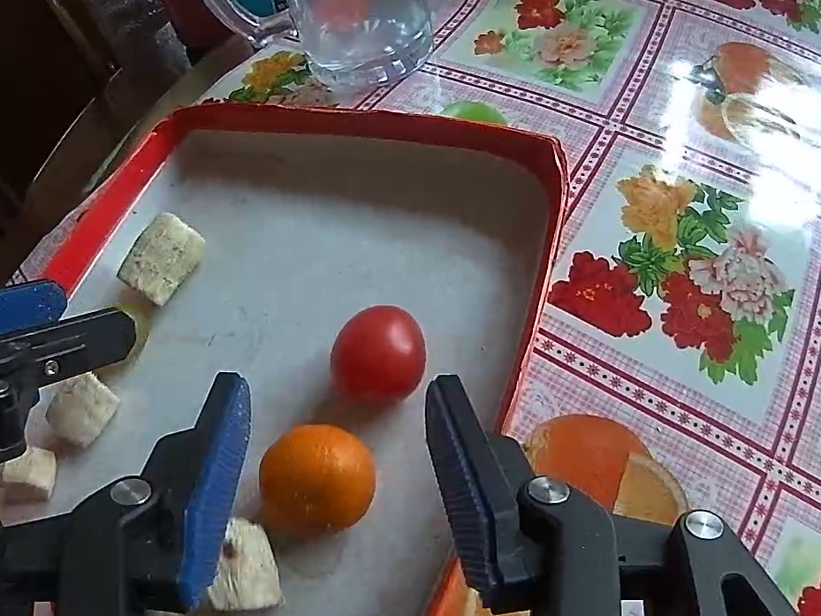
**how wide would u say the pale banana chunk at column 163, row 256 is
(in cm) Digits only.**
2.9

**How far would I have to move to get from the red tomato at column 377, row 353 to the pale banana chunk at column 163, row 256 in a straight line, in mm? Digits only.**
109

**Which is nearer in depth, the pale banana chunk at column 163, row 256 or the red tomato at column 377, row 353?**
red tomato

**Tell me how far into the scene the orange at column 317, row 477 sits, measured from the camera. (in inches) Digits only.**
5.7

